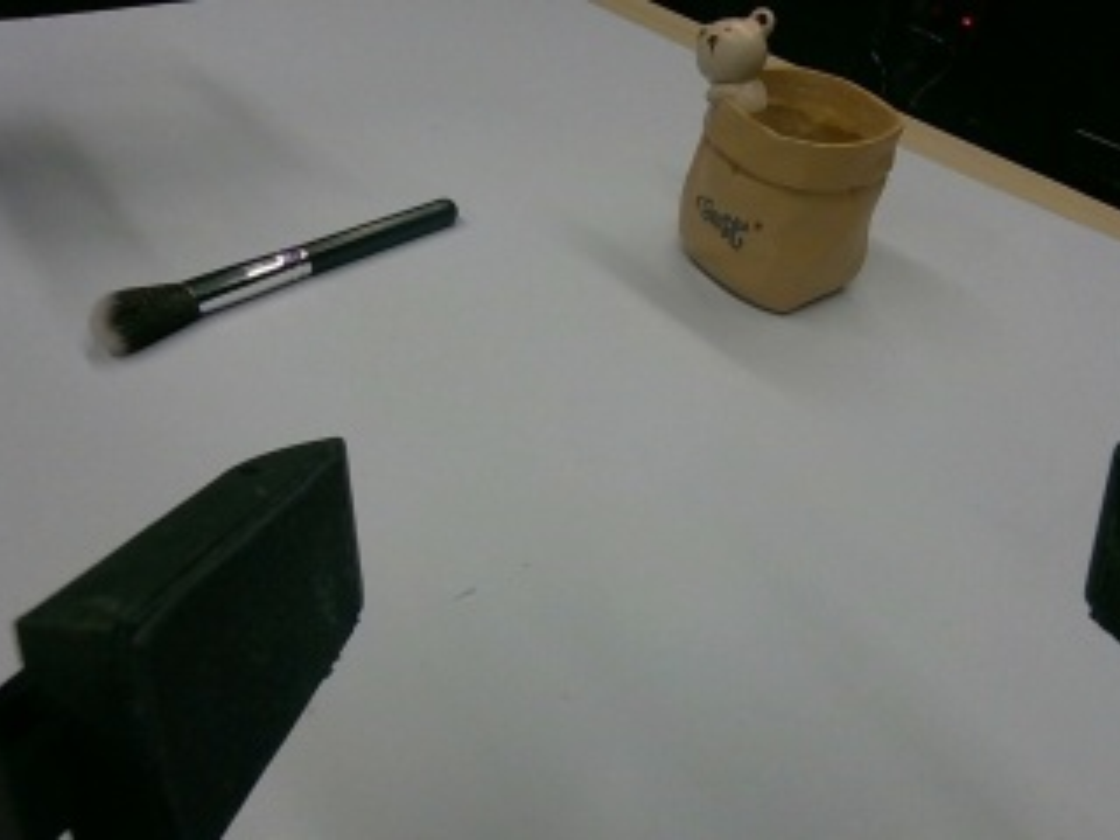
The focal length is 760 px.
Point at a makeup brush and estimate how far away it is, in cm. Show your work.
Pixel: (145, 313)
Opposite edges: (92, 333), (457, 211)
Span in the image = √((457 - 92)² + (333 - 211)²) = 385 px
True span ≈ 15.0 cm
Depth = focal length × true span / span in the image = 760 × 15.0 / 385 = 29.6 cm
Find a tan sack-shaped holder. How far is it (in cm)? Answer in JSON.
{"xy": [789, 169], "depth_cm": 28.0}
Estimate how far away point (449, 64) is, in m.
0.49
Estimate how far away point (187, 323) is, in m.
0.28
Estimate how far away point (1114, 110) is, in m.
1.80
